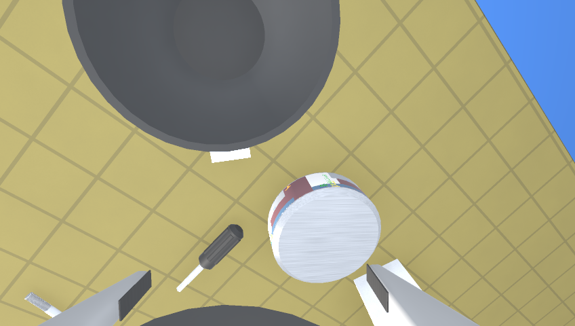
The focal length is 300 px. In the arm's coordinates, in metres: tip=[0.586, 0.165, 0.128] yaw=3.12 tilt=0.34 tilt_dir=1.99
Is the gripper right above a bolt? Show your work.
Bolt: at (42, 304)
Going straight down, the gripper lands at: (247, 182)
Gap right in the image ≈ -0.161 m
Gap up in the image ≈ -0.086 m
Image right, in the arm's axes = (cos(yaw), sin(yaw)) = (cos(3.12), sin(3.12)) = (-1.000, 0.022)
Image up, in the arm's axes = (-sin(yaw), cos(yaw)) = (-0.022, -1.000)
Move = gap right * image right + gap up * image up = -0.161 * (-1.000, 0.022) + (-0.086) * (-0.022, -1.000) = (0.163, 0.082) m
Target = tip + move = (0.586, 0.165) + (0.163, 0.082) = (0.749, 0.247) m
Length of the move = sqrt(0.163^2 + 0.082^2) = 0.182 m
Lined up (within 0.02 m)? 0.182 >= 0.02, so no
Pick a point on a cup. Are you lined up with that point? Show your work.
Cup: at (207, 64)
Going straight down, the gripper lands at: (247, 182)
Gap right in the image ≈ -0.021 m
Gap up in the image ≈ 0.088 m
Image right, in the arm's axes = (cos(yaw), sin(yaw)) = (cos(3.12), sin(3.12)) = (-1.000, 0.022)
Image up, in the arm's axes = (-sin(yaw), cos(yaw)) = (-0.022, -1.000)
Move = gap right * image right + gap up * image up = -0.021 * (-1.000, 0.022) + 0.088 * (-0.022, -1.000) = (0.019, -0.088) m
Target = tip + move = (0.586, 0.165) + (0.019, -0.088) = (0.605, 0.077) m
Length of the move = sqrt(0.019^2 + (-0.088)^2) = 0.090 m
Lined up (within 0.02 m)? 0.090 >= 0.02, so no
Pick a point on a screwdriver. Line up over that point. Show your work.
Screwdriver: at (215, 252)
Going straight down, the gripper lands at: (247, 182)
Gap right in the image ≈ -0.028 m
Gap up in the image ≈ -0.050 m
Image right, in the arm's axes = (cos(yaw), sin(yaw)) = (cos(3.12), sin(3.12)) = (-1.000, 0.022)
Image up, in the arm's axes = (-sin(yaw), cos(yaw)) = (-0.022, -1.000)
Move = gap right * image right + gap up * image up = -0.028 * (-1.000, 0.022) + (-0.050) * (-0.022, -1.000) = (0.029, 0.049) m
Target = tip + move = (0.586, 0.165) + (0.029, 0.049) = (0.615, 0.214) m
Length of the move = sqrt(0.029^2 + 0.049^2) = 0.057 m
Lined up before moving (within 0.02 m)? 0.057 >= 0.02, so no
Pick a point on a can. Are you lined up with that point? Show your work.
Can: at (323, 227)
Going straight down, the gripper lands at: (247, 182)
Gap right in the image ≈ 0.052 m
Gap up in the image ≈ -0.024 m
Image right, in the arm's axes = (cos(yaw), sin(yaw)) = (cos(3.12), sin(3.12)) = (-1.000, 0.022)
Image up, in the arm's axes = (-sin(yaw), cos(yaw)) = (-0.022, -1.000)
Move = gap right * image right + gap up * image up = 0.052 * (-1.000, 0.022) + (-0.024) * (-0.022, -1.000) = (-0.051, 0.025) m
Target = tip + move = (0.586, 0.165) + (-0.051, 0.025) = (0.535, 0.190) m
Length of the move = sqrt((-0.051)^2 + 0.025^2) = 0.057 m
Lined up (within 0.02 m)? 0.057 >= 0.02, so no
